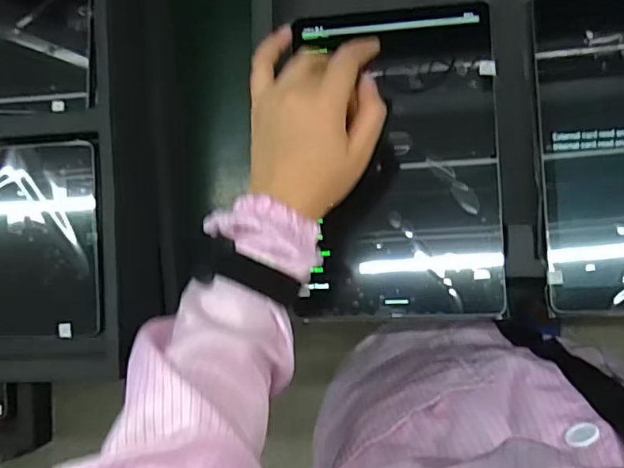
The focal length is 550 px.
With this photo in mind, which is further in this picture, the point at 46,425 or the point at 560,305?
the point at 46,425

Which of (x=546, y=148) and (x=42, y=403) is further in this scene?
(x=42, y=403)

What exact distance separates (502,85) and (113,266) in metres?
0.35

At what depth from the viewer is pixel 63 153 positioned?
0.50 metres

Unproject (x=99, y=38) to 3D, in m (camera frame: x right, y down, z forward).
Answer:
(-0.174, -0.161, 0.469)

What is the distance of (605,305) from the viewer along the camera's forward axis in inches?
15.78

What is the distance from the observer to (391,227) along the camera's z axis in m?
0.44

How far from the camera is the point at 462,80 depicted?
0.44 m

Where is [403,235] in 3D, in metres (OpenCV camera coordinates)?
(0.074, 0.001, 0.439)

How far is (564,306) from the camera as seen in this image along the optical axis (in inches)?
16.04

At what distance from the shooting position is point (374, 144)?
1.203 feet

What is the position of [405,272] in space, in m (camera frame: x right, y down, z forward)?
(0.075, 0.031, 0.432)

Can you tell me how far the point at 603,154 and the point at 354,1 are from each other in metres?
0.24

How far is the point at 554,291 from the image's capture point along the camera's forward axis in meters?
0.41

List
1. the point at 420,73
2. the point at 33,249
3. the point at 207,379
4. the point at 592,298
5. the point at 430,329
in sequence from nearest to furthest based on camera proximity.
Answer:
1. the point at 207,379
2. the point at 592,298
3. the point at 420,73
4. the point at 33,249
5. the point at 430,329

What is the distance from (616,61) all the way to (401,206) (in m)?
0.20

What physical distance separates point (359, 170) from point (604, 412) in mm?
219

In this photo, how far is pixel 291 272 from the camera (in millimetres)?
351

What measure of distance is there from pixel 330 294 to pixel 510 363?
0.483 ft

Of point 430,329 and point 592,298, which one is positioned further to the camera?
point 430,329

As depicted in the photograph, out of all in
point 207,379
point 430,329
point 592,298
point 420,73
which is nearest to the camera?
point 207,379

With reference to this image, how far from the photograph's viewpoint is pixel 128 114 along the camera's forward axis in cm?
49.0

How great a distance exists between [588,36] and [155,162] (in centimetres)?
38.8
